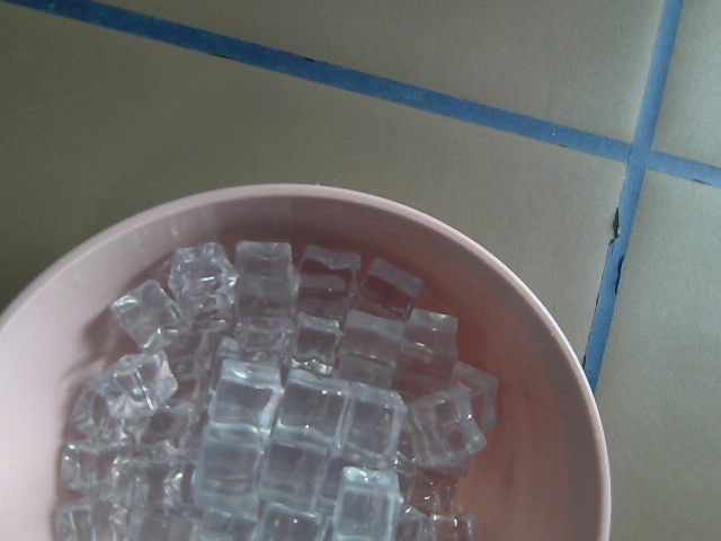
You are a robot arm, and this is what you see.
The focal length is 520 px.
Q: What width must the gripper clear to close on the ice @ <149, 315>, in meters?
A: 0.020 metres
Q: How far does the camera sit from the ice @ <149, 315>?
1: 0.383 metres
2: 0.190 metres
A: 2
